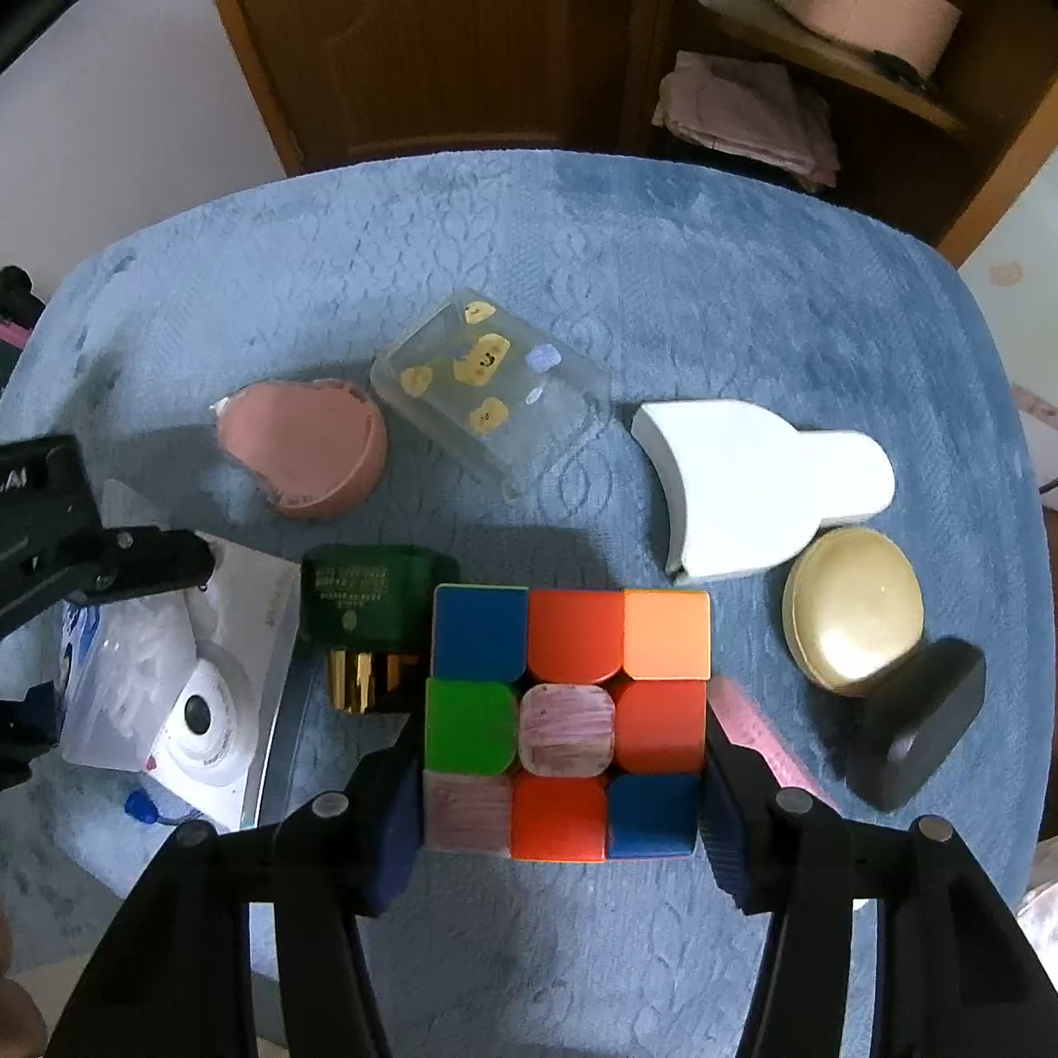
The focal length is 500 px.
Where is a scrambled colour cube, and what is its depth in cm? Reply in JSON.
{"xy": [564, 716], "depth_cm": 9.1}
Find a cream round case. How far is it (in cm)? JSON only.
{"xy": [854, 605], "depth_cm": 13.1}
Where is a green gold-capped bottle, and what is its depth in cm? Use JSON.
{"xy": [368, 601], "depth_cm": 10.9}
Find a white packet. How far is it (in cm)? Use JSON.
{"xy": [214, 716], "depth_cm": 11.6}
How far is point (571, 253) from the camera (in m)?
0.170
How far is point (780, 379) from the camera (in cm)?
16.0
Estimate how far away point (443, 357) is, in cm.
13.0
